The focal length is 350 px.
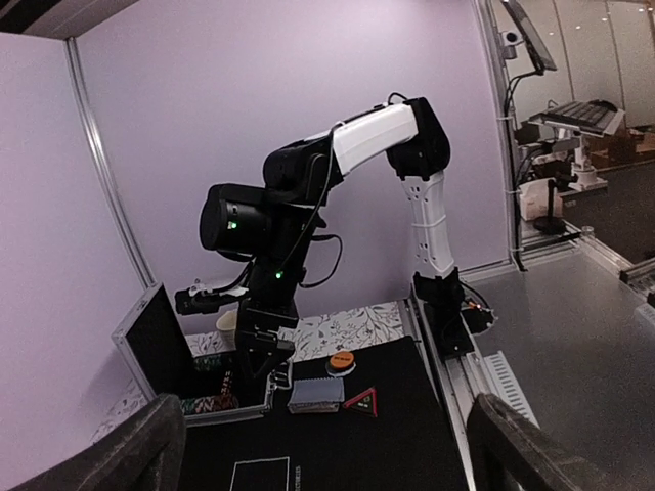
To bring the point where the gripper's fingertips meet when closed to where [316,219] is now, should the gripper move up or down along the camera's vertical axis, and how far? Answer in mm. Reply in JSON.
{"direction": "up", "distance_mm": 76}

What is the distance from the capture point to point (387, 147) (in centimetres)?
46.3

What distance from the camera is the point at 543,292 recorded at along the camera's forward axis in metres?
0.69

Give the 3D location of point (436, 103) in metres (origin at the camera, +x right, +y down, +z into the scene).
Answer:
(0.260, -0.320, 0.742)

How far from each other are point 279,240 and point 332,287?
0.55 metres

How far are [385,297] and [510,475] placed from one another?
0.85 meters

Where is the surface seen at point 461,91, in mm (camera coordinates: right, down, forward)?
(320, -351, 726)

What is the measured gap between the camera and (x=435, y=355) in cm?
62.4

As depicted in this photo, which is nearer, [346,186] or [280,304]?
[280,304]

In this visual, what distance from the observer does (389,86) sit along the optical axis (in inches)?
28.98

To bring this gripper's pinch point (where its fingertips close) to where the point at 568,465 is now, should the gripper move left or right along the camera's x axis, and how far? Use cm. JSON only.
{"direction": "right", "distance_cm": 5.1}

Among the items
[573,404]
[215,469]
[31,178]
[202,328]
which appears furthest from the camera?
[202,328]

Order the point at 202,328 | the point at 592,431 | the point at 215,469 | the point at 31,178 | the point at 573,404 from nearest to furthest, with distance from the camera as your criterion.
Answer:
the point at 592,431 < the point at 573,404 < the point at 215,469 < the point at 31,178 < the point at 202,328

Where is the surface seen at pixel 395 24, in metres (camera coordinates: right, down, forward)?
(0.162, -0.495, 0.680)

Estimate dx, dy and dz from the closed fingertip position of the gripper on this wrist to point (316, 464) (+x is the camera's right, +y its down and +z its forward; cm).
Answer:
(-1.2, 29.3, 36.9)

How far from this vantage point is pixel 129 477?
0.06 metres

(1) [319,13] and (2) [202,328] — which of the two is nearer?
(1) [319,13]

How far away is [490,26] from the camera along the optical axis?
641mm

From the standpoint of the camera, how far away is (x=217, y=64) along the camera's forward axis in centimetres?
73.4

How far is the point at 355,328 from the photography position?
2.580 ft

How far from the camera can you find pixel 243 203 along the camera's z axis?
1.106 ft

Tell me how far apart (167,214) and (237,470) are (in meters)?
0.67

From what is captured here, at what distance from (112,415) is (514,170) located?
113.4cm

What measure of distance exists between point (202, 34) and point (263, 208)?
630 millimetres

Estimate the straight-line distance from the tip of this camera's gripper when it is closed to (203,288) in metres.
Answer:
0.32

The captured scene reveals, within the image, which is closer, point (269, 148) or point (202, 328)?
point (269, 148)

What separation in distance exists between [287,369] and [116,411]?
440mm
